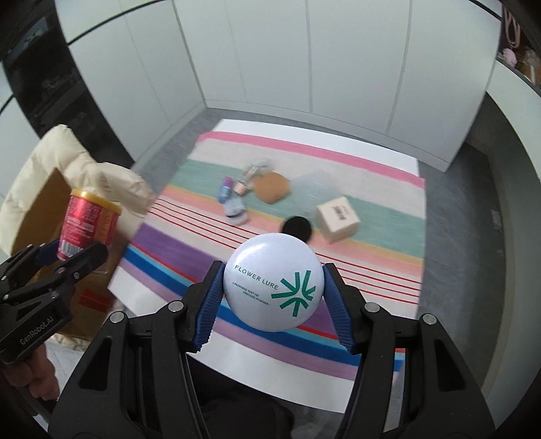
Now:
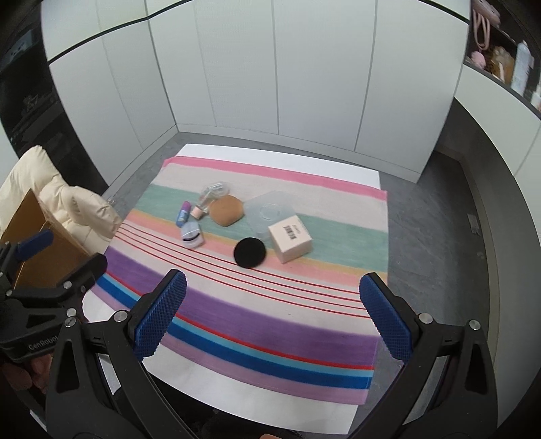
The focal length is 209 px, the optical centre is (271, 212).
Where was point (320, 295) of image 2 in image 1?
[363, 277]
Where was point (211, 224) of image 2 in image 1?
[255, 201]
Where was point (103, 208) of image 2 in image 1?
[137, 183]
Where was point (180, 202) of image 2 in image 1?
[220, 178]
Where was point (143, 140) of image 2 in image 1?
[171, 116]
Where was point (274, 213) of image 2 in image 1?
[320, 192]
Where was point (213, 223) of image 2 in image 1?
[257, 199]
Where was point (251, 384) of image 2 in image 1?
[291, 363]
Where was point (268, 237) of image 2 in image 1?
[314, 216]
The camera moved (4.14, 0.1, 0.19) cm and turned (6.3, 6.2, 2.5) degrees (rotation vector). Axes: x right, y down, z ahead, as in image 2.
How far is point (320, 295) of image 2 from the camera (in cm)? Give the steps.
Same point in image 1: (363, 277)
Lens distortion: too large to triangulate
Estimated depth ≈ 29.1 cm
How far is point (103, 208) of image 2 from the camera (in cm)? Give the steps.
Same point in image 1: (137, 183)
Lens distortion: too large to triangulate
Estimated depth ≈ 36.9 cm
